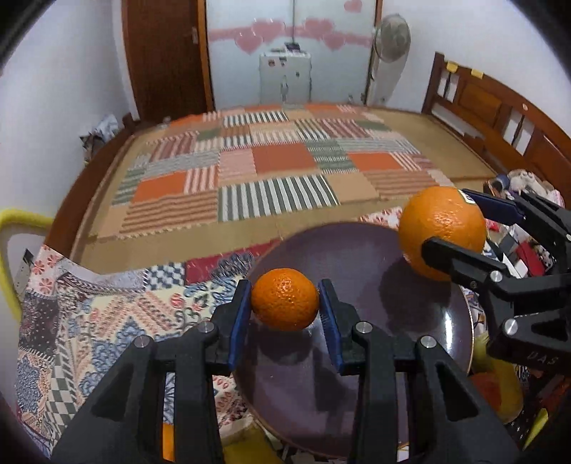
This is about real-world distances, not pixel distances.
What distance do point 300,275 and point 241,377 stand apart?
7.6 centimetres

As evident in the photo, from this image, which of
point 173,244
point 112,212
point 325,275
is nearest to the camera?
point 325,275

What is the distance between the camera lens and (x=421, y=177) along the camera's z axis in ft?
2.050

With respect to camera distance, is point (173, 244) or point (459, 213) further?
point (173, 244)

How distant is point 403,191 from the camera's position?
564mm

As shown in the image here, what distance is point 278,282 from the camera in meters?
0.106

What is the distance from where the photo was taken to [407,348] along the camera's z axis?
6.3 cm

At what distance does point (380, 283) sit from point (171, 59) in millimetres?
2590

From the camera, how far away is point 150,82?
162.4cm

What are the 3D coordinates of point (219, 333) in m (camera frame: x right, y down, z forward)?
(-0.025, 0.039, 0.074)

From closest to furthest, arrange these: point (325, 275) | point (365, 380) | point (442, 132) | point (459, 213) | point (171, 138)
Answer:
point (365, 380), point (459, 213), point (325, 275), point (171, 138), point (442, 132)

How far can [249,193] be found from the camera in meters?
0.538

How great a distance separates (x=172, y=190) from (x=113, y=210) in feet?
0.685

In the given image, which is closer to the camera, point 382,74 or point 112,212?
point 112,212

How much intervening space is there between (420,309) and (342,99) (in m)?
2.138

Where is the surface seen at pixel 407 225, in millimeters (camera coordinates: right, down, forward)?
(75, -3, 121)

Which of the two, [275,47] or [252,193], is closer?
[252,193]

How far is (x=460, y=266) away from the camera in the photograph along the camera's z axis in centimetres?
8.0

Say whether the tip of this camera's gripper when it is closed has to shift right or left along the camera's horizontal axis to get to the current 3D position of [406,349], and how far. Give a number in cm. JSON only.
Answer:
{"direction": "right", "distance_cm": 4.4}

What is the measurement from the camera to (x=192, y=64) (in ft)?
5.370

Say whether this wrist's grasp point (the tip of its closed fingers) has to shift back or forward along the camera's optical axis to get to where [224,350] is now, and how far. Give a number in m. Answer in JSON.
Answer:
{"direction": "back", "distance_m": 0.064}

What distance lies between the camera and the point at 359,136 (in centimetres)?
78.8

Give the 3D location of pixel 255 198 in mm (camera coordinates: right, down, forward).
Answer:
(-74, -78, 527)

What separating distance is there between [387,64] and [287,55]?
86.5 cm

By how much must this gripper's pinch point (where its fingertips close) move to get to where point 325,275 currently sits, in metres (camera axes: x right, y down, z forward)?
(0.032, 0.002, 0.043)

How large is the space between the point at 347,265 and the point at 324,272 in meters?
0.022

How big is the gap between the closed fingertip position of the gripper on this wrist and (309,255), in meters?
0.055
